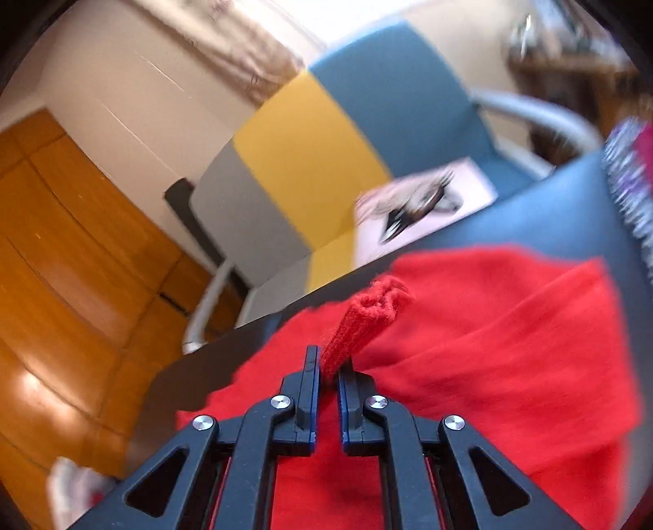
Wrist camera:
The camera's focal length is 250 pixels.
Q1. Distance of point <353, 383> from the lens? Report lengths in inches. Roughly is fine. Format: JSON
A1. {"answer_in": 3}

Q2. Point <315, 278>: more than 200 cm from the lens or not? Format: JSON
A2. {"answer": false}

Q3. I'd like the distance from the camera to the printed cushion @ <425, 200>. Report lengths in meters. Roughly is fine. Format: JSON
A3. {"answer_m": 0.57}

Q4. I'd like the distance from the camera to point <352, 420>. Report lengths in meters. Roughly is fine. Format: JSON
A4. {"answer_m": 0.07}

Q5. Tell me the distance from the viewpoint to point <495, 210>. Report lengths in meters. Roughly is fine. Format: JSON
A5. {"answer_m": 0.24}

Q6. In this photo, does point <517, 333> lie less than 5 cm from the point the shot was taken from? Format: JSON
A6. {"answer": false}

